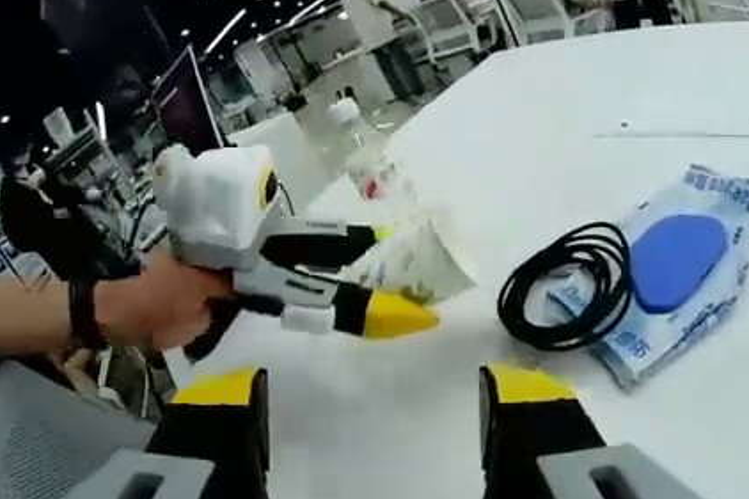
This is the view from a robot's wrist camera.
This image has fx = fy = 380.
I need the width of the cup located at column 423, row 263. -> 6.3 centimeters
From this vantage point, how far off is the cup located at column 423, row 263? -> 22.5 centimeters
